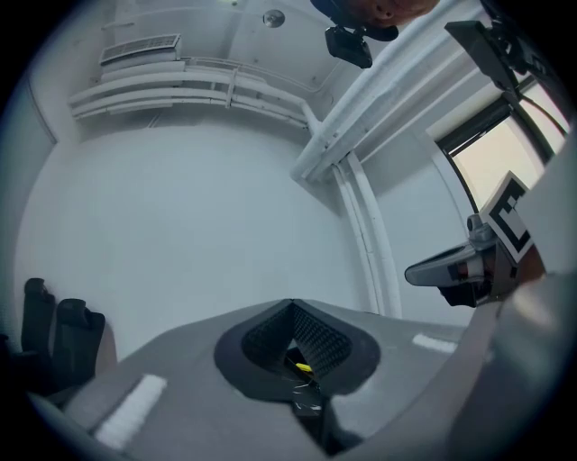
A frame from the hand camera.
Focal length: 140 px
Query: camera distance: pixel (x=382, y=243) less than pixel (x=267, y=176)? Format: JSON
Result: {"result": true}
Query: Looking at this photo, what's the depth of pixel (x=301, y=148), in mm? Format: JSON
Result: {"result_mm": 1595}
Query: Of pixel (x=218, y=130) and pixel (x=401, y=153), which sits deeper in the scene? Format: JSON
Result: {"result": "pixel (x=218, y=130)"}
